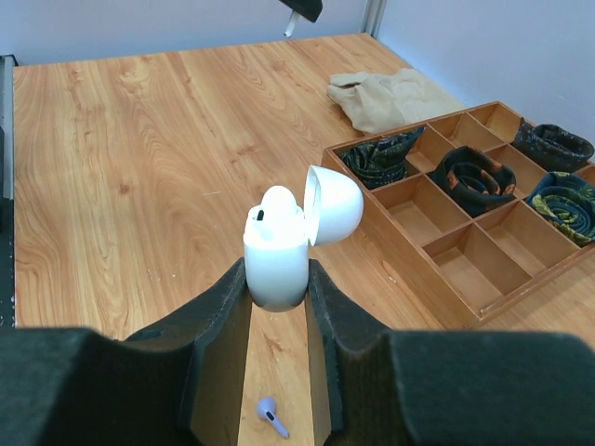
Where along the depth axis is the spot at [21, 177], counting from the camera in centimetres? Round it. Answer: About 43cm.
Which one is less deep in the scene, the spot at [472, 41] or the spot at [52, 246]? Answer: The spot at [52, 246].
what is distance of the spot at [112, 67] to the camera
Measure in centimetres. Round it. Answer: About 62cm.
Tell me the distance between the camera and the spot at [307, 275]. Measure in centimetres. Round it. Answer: About 12cm.
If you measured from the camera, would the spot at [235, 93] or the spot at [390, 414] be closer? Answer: The spot at [390, 414].
